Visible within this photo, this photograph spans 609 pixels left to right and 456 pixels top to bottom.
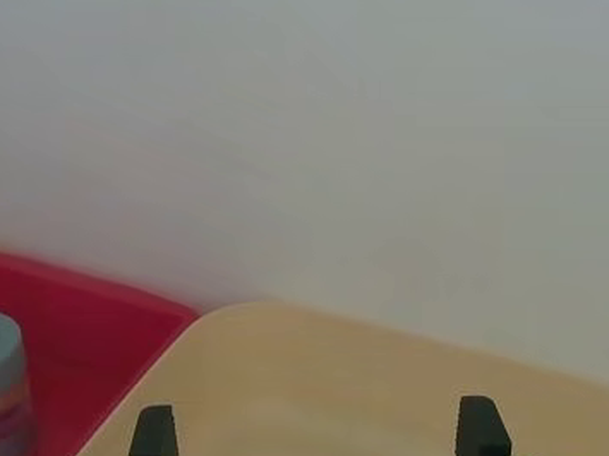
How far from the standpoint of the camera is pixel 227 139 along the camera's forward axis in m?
0.364

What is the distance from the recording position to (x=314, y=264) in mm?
380

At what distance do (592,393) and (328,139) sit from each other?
0.188m

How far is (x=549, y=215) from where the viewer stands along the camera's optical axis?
32.0 cm

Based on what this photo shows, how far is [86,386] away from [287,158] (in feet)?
0.605

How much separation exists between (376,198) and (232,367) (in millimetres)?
132

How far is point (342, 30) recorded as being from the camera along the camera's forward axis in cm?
31.6

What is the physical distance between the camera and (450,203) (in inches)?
13.23

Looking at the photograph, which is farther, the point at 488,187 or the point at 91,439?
the point at 488,187

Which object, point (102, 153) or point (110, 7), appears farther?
point (102, 153)

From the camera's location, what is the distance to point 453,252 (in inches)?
13.65

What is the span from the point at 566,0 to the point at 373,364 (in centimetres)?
21.0

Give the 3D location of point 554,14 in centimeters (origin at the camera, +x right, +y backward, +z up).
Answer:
(10.1, -28.0, 8.6)

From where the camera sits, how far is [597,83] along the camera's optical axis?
0.941 ft

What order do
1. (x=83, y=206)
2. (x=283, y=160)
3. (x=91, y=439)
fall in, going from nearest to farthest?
(x=91, y=439) < (x=283, y=160) < (x=83, y=206)

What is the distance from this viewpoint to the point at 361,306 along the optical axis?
38.1cm

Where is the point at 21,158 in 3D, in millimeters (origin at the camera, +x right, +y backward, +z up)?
(-173, -411, 42)

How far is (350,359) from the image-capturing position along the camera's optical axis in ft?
1.266

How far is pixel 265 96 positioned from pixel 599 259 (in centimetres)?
18.0

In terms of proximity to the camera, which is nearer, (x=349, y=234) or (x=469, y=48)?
(x=469, y=48)

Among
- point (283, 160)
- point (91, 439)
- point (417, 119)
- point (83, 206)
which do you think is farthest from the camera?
point (83, 206)

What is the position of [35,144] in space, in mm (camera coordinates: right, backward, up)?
(-162, -404, 50)
